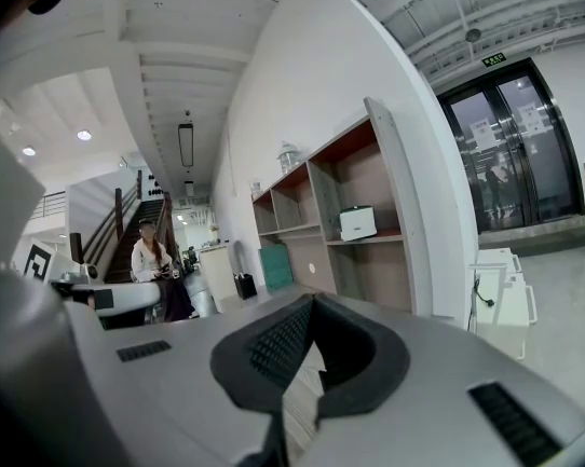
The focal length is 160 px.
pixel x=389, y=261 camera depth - 1.5 ft
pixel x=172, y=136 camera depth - 7.0 ft
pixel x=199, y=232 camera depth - 13.7 ft
